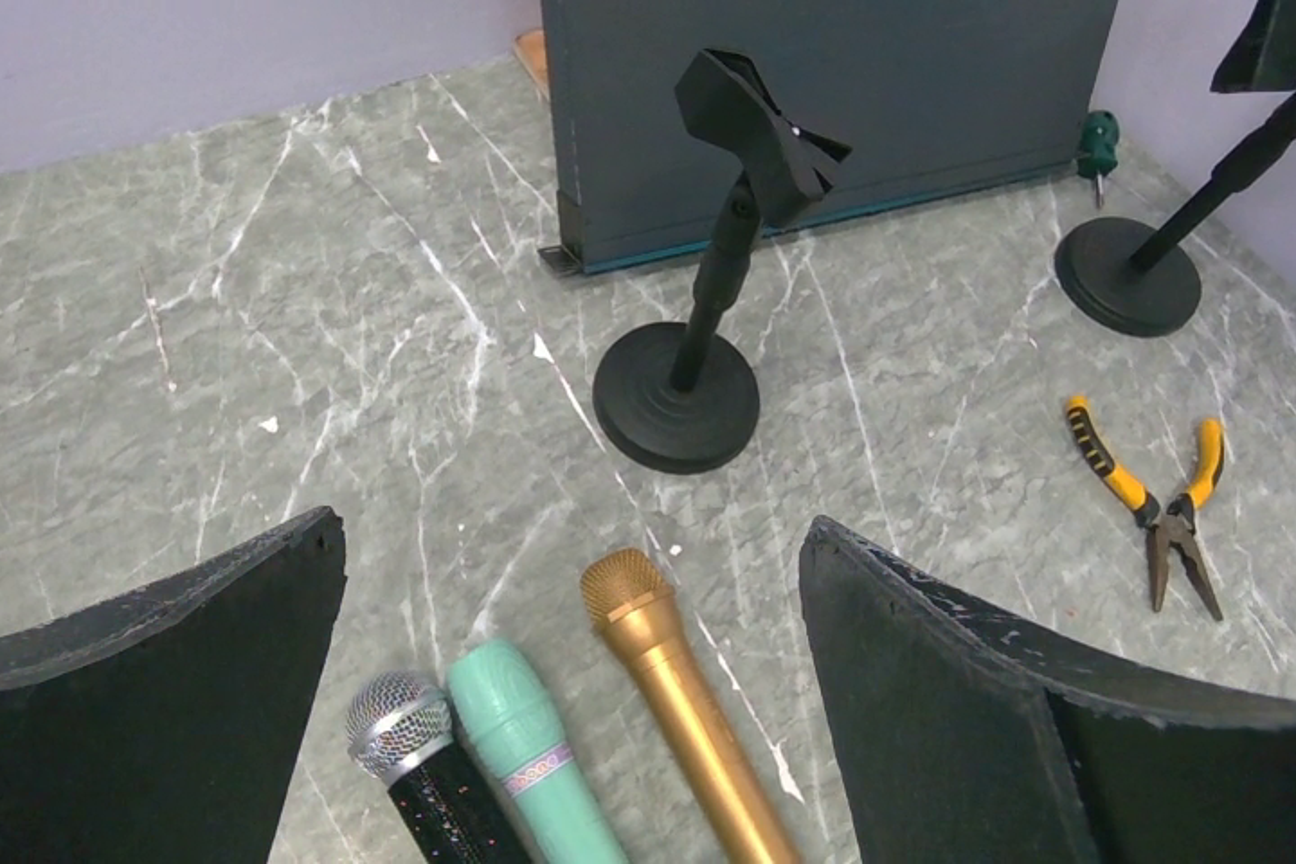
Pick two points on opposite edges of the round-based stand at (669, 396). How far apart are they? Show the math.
True size ≈ 10.8 cm
Edge pixels: (596, 371), (754, 426)
Size in pixels = √((754 - 596)² + (426 - 371)²) = 167 px
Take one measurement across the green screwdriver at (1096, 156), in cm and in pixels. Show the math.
True size ≈ 7.6 cm
Edge pixels: (1094, 198), (1100, 110)
Size in pixels = √((1100 - 1094)² + (198 - 110)²) = 88 px
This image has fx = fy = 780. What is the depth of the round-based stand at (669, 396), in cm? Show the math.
Distance from the camera = focal length · true size / size in pixels = 780 · 10.8 / 167 = 50.4 cm
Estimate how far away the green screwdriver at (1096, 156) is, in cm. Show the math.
Distance from the camera = focal length · true size / size in pixels = 780 · 7.6 / 88 = 67.4 cm
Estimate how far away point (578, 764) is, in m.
0.404
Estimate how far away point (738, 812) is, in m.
0.374
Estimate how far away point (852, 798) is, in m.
0.119
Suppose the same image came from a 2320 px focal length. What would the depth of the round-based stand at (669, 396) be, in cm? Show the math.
Distance from the camera = focal length · true size / size in pixels = 2320 · 10.8 / 167 = 150.0 cm
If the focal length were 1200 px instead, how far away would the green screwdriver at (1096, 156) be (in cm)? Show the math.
Distance from the camera = focal length · true size / size in pixels = 1200 · 7.6 / 88 = 103.6 cm
